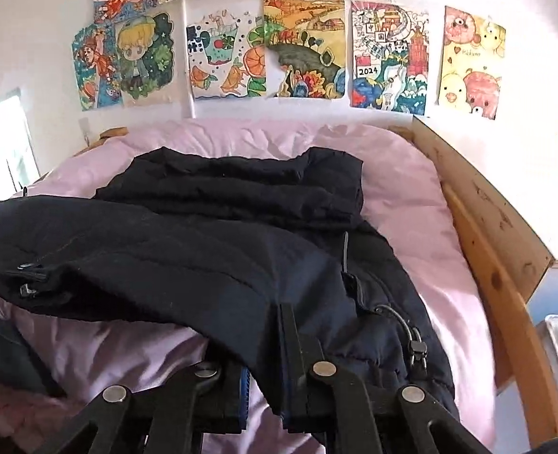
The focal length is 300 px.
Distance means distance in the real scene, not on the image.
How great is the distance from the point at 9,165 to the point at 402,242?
206.6 cm

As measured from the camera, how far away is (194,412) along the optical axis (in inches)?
2.40

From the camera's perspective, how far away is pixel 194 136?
2.577 ft

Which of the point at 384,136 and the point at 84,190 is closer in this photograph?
the point at 84,190

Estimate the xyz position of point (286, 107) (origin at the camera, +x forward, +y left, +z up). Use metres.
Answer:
(0.930, -0.028, 0.392)

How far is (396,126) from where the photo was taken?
87.8 centimetres

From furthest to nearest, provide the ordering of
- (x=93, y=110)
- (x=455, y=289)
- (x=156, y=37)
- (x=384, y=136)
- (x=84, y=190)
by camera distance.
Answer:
(x=93, y=110)
(x=156, y=37)
(x=384, y=136)
(x=84, y=190)
(x=455, y=289)

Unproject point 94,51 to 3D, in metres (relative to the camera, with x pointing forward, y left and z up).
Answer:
(0.853, 0.709, 0.707)

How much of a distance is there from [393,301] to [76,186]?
64.2 cm

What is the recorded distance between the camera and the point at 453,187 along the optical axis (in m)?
0.568

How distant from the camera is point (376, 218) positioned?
51.2cm

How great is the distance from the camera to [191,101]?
949 millimetres

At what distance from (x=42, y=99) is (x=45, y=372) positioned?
135.7 cm

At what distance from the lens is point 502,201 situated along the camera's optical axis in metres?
0.387

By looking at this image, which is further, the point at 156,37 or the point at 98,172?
the point at 156,37

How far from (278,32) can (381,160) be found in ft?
1.768

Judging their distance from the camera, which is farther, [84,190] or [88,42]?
[88,42]

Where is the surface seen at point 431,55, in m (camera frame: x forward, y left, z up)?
(0.746, -0.497, 0.546)

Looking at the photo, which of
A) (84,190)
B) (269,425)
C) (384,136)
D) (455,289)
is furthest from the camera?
(384,136)

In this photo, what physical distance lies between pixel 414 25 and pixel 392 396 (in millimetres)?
1010

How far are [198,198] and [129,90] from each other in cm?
83.7

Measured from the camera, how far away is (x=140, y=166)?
18.65 inches

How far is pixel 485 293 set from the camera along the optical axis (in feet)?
1.201
